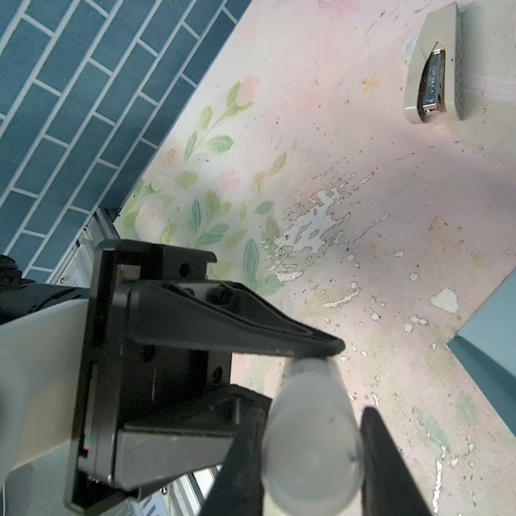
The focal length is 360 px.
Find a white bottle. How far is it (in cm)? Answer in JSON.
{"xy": [311, 451], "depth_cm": 8.1}
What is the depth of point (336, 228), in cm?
36.5
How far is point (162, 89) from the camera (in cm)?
60.1
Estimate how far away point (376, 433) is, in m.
0.083
